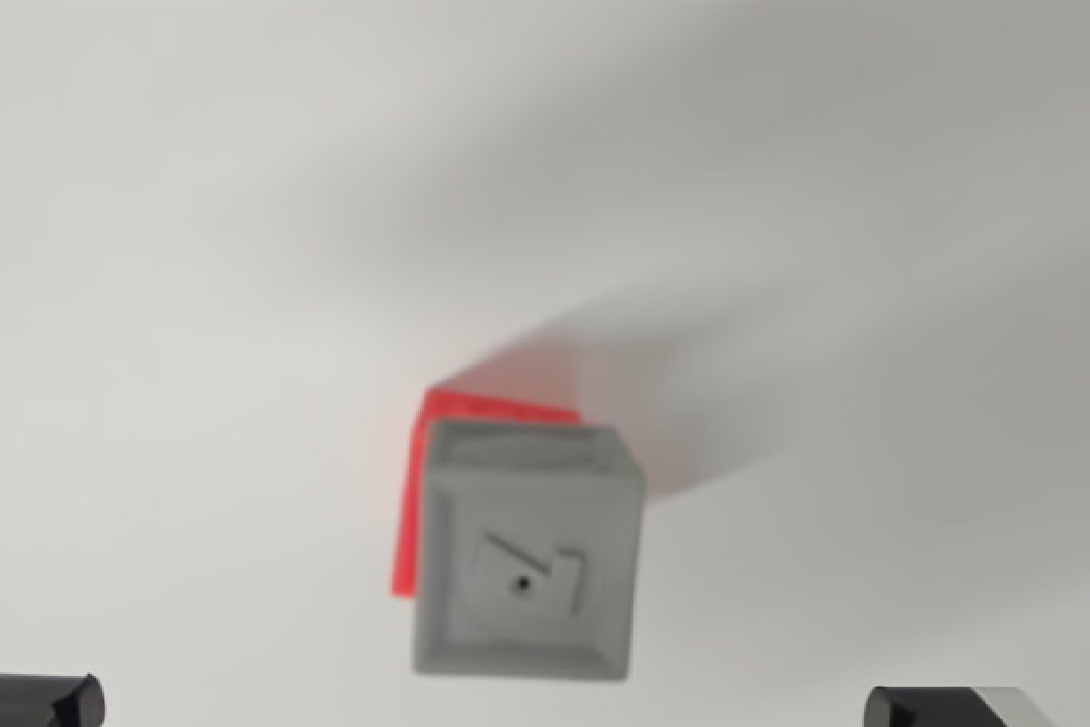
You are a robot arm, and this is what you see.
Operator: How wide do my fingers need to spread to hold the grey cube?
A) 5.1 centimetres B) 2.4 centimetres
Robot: A
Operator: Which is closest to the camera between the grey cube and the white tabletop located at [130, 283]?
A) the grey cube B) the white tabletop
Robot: A
